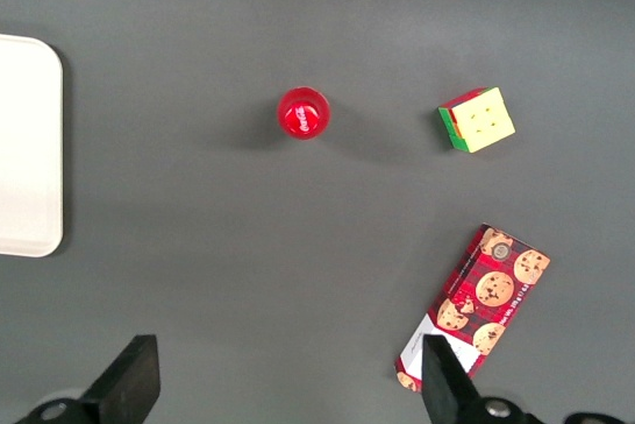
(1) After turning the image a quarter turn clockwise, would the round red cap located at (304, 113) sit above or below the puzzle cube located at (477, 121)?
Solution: above
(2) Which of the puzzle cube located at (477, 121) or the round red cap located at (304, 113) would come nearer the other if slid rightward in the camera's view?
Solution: the round red cap
